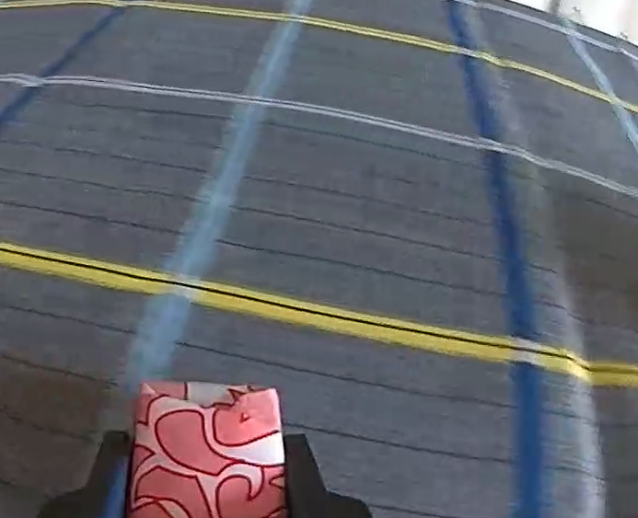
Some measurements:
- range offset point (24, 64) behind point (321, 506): 15.8 cm
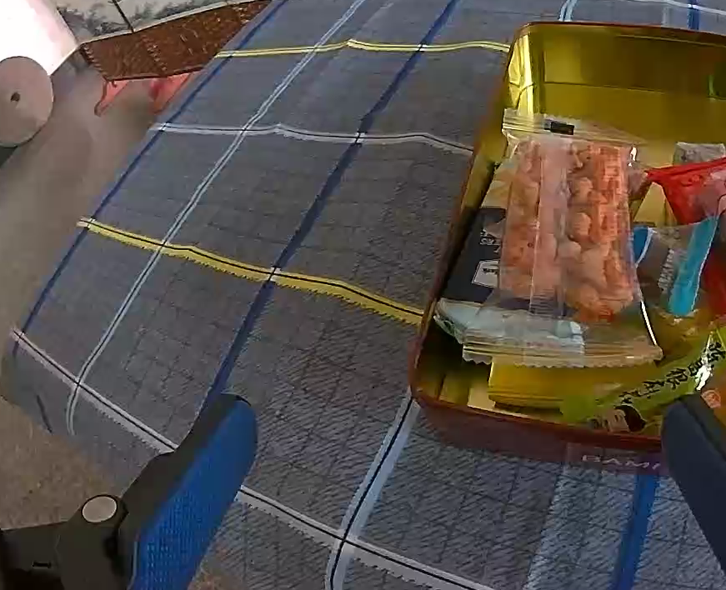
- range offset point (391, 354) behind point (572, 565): 7.6 cm
